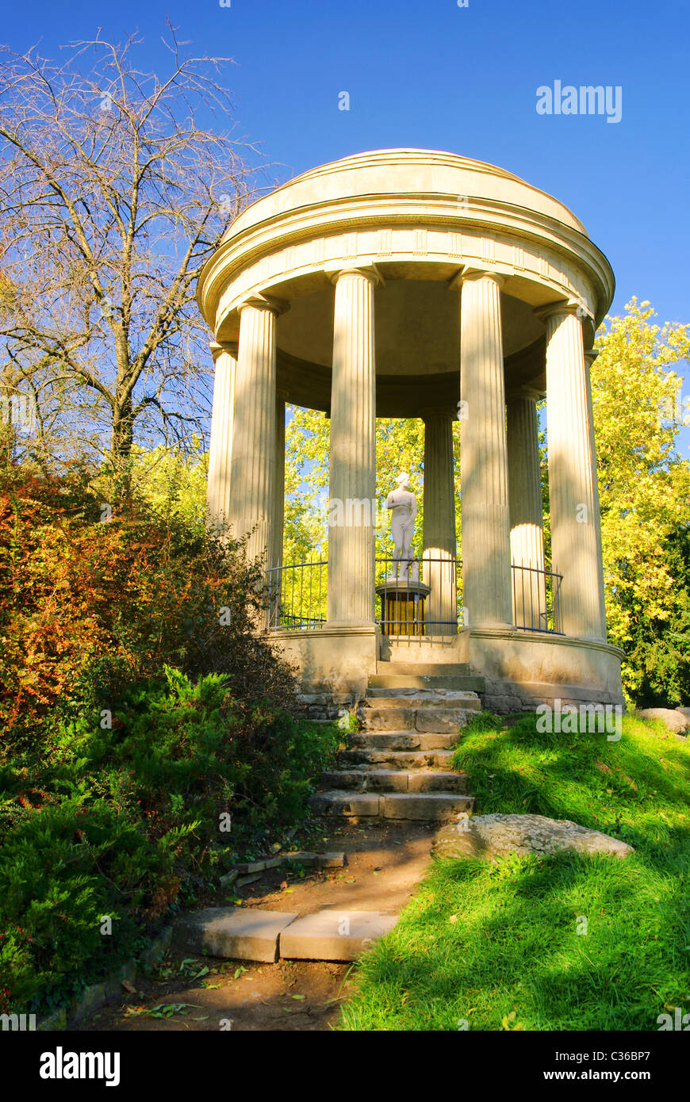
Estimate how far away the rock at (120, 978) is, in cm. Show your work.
Edge pixels: (103, 987), (136, 973)
Physical size ≈ 23.1 cm
Size in the image = √((136 - 103)² + (987 - 973)²) = 36 px
Focal length ≈ 800 px
Distance = focal length · physical size / size in the image = 800 · 23.1 / 36 = 513.3 cm
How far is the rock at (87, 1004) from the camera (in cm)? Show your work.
Edge pixels: (105, 986), (69, 1022)
Physical size ≈ 30.7 cm
Size in the image = √((105 - 69)² + (1022 - 986)²) = 51 px
Distance = focal length · physical size / size in the image = 800 · 30.7 / 51 = 481.6 cm
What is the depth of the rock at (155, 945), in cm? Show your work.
Edge pixels: (172, 927), (140, 964)
Physical size ≈ 33.9 cm
Size in the image = √((172 - 140)² + (964 - 927)²) = 49 px
Distance = focal length · physical size / size in the image = 800 · 33.9 / 49 = 553.5 cm
